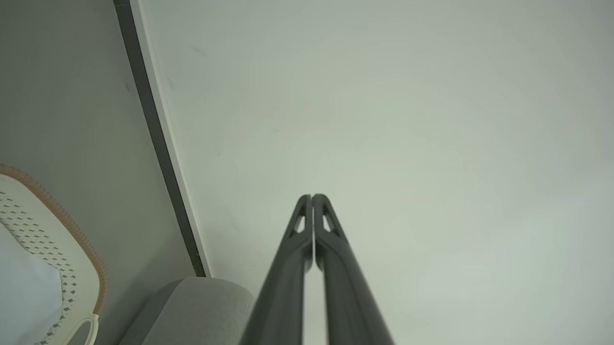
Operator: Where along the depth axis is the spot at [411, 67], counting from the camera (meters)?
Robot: Roughly 0.587m.
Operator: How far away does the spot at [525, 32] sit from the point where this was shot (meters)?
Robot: Roughly 0.529m.
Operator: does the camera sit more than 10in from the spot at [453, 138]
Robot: Yes.
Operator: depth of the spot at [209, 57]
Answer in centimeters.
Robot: Roughly 59.4cm.
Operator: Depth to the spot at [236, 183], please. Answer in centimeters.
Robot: Roughly 76.7cm.
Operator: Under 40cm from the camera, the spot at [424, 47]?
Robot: No.
